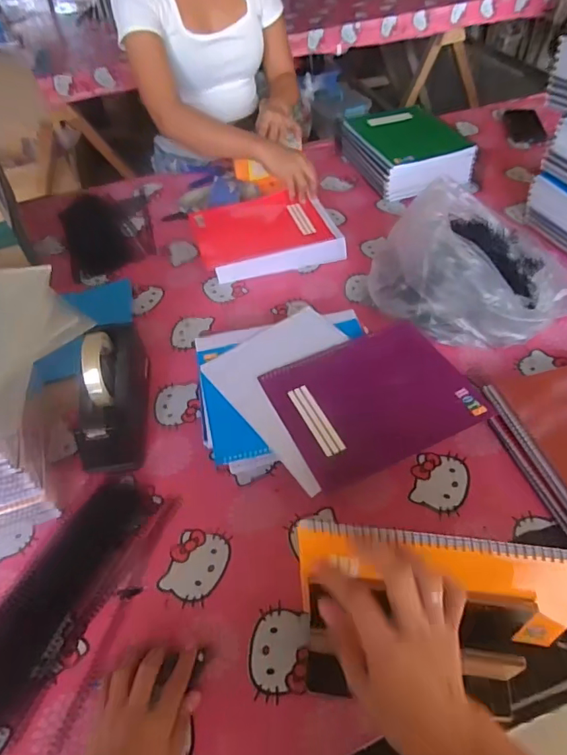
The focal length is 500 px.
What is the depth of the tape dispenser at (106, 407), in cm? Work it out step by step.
Edges: (116, 326), (108, 472)
Physical size ≈ 20.6 cm
Size in pixels = √((116 - 108)² + (472 - 326)²) = 146 px
Depth = focal length × physical size / size in pixels = 500 × 20.6 / 146 = 70.5 cm
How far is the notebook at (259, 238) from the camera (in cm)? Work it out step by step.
Edges: (198, 253), (332, 221)
Physical size ≈ 27.3 cm
Size in pixels = √((332 - 198)² + (253 - 221)²) = 138 px
Depth = focal length × physical size / size in pixels = 500 × 27.3 / 138 = 98.9 cm
